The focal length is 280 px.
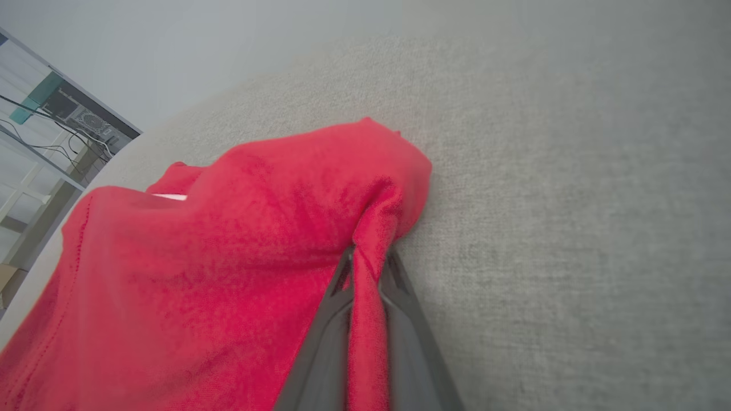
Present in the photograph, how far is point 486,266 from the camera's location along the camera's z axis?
0.106 meters

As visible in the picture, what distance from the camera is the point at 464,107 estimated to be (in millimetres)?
166

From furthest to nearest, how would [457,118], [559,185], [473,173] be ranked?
1. [457,118]
2. [473,173]
3. [559,185]

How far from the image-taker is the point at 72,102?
102.3 cm

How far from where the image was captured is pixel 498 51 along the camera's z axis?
17.9 centimetres

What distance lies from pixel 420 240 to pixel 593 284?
0.204ft

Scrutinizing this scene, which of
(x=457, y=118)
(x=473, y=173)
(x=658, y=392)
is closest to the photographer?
(x=658, y=392)

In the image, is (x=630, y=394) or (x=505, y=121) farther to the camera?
(x=505, y=121)

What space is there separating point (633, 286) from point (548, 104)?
3.80 inches

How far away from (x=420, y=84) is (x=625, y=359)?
184 millimetres

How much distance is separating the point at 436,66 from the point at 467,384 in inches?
7.57

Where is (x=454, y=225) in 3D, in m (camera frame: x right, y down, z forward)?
(0.040, 0.009, 0.122)

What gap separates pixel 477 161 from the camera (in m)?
0.138

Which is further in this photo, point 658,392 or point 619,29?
point 619,29

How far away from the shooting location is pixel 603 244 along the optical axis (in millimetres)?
93

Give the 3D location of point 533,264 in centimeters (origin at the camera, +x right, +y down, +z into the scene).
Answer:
(6.1, 2.2, 9.9)

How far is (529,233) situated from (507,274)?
0.019m

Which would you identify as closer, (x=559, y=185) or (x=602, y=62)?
(x=559, y=185)

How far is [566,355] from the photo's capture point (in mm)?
82

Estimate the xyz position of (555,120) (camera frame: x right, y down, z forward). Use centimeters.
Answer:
(9.4, -4.1, 13.4)

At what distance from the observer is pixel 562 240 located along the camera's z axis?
100mm

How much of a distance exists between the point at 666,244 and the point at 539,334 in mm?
51

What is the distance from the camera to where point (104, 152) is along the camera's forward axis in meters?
1.126
